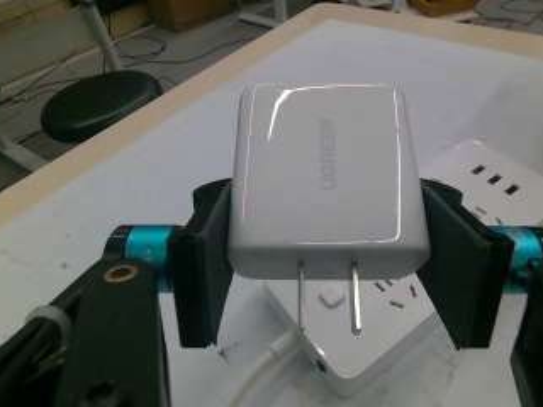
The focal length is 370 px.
Which lies at the greater depth: the power strip at [372, 338] or the spot at [491, 87]?
A: the power strip at [372, 338]
B: the spot at [491, 87]

B

How far does the power strip at [372, 338] sit from the spot at [491, 87]?
A: 16.5 cm
B: 73.7 cm
C: 34.8 cm

C

Compare the spot at [141, 41] with the white charger at [326, 182]: which one is closer to the camera?
A: the spot at [141, 41]
B: the white charger at [326, 182]

B

The spot at [235, 316] closer than 52 cm to the lens?
A: Yes
B: No

A

Find out if the spot at [272, 302] is farther than 10 cm from the camera
A: Yes
B: No

A

